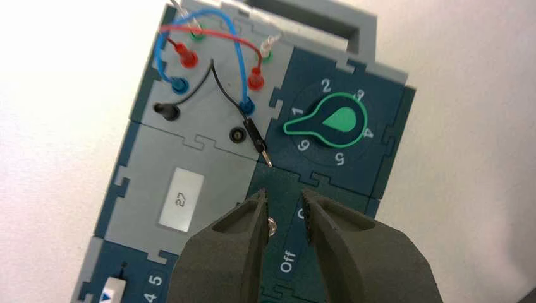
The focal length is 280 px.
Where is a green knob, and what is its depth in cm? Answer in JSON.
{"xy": [335, 120], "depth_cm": 20.7}
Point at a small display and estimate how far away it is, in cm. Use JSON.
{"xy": [181, 199], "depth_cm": 22.4}
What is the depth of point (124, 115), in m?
0.307
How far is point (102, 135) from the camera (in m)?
0.306
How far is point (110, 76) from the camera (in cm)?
30.5
